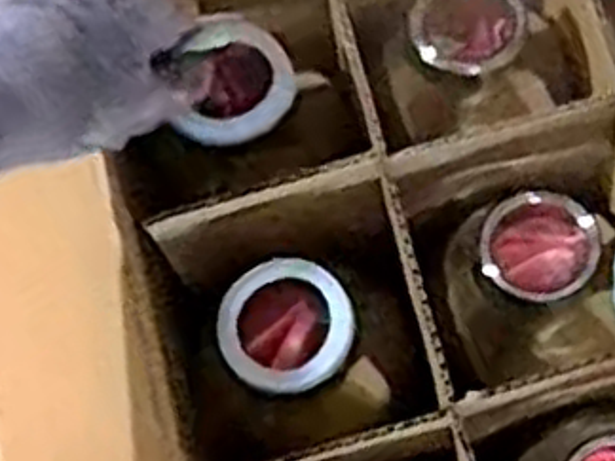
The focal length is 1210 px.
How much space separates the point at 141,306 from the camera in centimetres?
49.9

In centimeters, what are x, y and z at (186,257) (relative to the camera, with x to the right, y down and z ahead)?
(-5.4, 1.2, 55.5)

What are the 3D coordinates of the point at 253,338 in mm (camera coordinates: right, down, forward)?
(-24, 48, 542)

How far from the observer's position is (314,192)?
546mm

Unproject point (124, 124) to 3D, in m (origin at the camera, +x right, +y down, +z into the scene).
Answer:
(-0.071, -0.041, 0.488)

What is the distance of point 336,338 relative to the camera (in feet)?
1.684

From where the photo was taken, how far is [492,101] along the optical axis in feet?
1.814

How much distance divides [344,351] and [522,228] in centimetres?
10.0

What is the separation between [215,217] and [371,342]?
101mm

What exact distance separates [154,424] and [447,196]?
0.180m

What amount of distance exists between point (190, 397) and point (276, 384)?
84mm

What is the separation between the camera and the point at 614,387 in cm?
52.7

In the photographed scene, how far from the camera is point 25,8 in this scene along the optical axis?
47.7 centimetres

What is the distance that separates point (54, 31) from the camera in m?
0.473

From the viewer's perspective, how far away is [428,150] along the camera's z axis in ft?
1.759

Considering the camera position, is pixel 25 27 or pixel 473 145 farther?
pixel 473 145

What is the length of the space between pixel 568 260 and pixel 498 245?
34 millimetres

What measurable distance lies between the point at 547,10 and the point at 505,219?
144mm

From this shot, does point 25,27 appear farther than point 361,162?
No

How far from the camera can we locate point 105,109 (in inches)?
18.43
